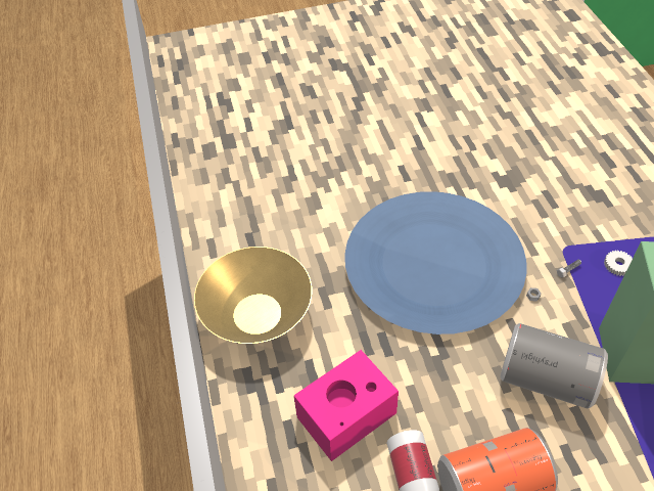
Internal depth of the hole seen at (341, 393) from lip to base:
2.1 centimetres
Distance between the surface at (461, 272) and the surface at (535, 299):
10.6 centimetres
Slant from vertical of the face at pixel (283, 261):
37°
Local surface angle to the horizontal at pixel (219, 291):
47°
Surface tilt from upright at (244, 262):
40°
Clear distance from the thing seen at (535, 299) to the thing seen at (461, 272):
1.1 centimetres
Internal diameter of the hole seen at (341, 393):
3.5 centimetres
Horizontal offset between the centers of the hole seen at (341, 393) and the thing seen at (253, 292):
18.8 centimetres
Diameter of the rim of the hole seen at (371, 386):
1.3 centimetres
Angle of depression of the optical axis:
51°
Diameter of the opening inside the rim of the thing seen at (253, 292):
15.2 centimetres
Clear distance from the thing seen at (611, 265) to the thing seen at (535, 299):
11.0 centimetres
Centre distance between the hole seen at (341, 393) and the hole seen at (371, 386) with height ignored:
3.6 centimetres
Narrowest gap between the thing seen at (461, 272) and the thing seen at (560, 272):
4.4 centimetres
